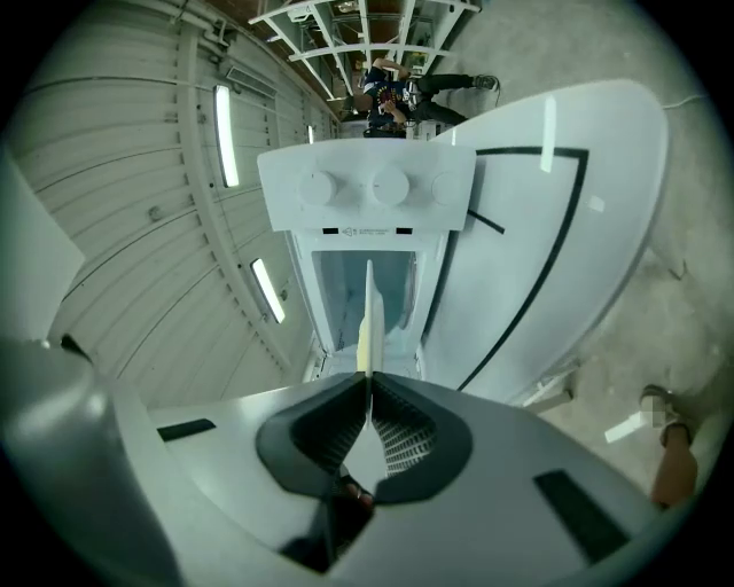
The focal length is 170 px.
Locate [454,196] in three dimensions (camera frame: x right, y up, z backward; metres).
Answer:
(0.096, 0.105, -0.162)

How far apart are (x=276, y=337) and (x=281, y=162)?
3489 mm

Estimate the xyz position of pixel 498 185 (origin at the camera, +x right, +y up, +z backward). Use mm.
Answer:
(133, 108, -132)

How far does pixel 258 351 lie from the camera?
2652 millimetres

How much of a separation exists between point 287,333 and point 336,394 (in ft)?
12.798

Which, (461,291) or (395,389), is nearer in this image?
(395,389)

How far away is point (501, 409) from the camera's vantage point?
5.4 cm

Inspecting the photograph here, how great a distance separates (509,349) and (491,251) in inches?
4.00

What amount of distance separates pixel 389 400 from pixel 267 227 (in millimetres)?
3494

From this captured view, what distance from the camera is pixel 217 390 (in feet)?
5.412

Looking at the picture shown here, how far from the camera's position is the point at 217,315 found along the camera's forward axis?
1801 mm

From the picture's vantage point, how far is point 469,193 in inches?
6.22

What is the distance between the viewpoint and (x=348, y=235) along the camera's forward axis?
23.1 cm

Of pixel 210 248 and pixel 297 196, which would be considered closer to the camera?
pixel 297 196

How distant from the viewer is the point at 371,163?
0.147 meters

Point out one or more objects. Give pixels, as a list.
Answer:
- panel label (368, 231)

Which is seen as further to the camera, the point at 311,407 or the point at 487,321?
the point at 487,321

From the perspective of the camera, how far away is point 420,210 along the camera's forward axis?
17.7 centimetres
